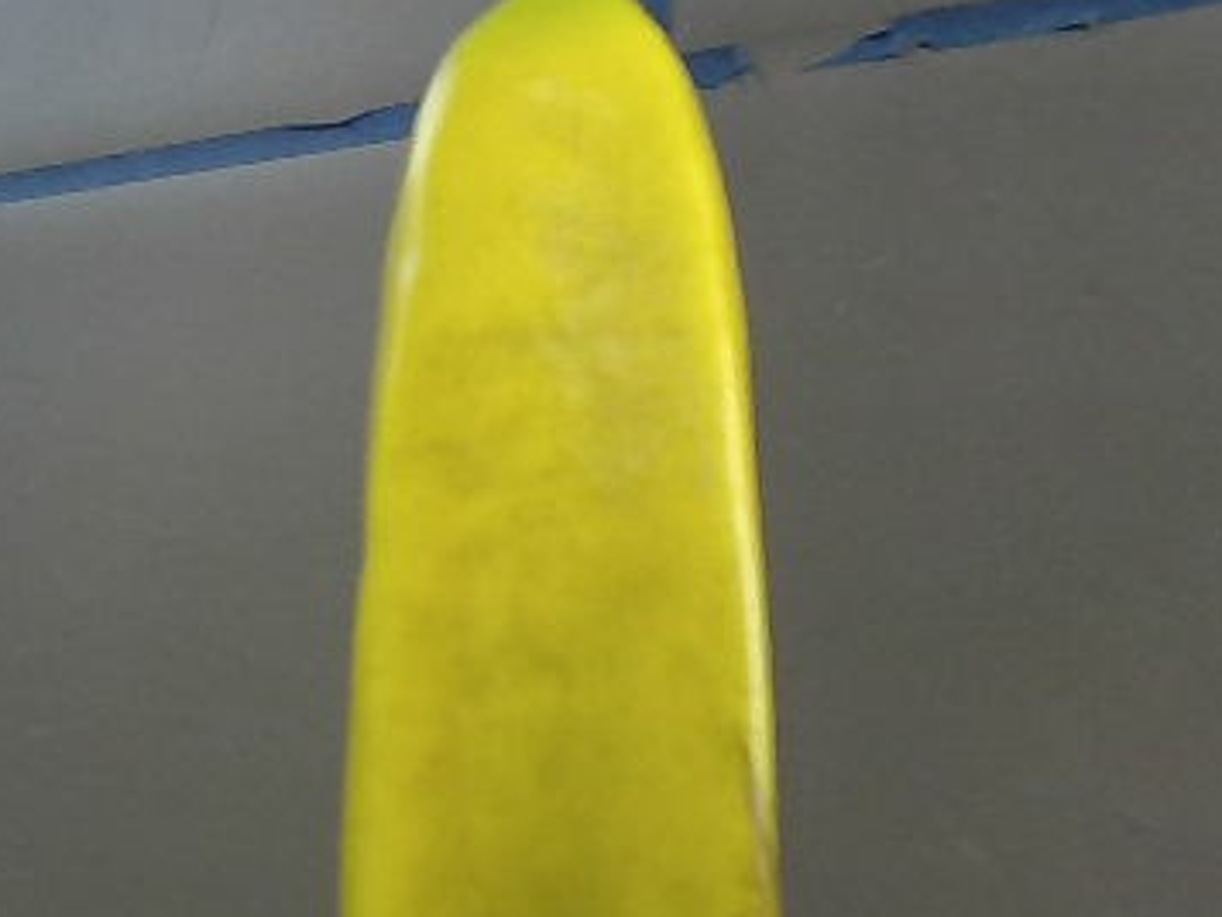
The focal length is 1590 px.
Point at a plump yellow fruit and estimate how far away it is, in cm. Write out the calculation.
Location: (561, 825)
Endpoints: (363, 605), (765, 597)
Apparent size = √((765 − 363)² + (605 − 597)²) = 402 px
Real size ≈ 3.3 cm
Depth = focal length × real size ÷ apparent size = 1590 × 3.3 ÷ 402 = 13.1 cm
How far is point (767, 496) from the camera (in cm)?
34.8
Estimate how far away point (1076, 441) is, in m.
0.315
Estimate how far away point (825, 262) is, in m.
0.352
